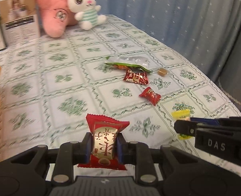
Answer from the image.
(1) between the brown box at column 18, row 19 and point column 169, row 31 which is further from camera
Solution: Point column 169, row 31
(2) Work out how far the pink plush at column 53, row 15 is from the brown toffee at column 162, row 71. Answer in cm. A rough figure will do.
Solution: 41 cm
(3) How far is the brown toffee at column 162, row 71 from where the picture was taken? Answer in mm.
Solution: 352 mm
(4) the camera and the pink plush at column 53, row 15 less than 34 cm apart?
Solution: No
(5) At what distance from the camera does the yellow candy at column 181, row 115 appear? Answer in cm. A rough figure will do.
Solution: 21 cm
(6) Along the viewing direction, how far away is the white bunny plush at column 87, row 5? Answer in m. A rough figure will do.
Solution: 0.45 m
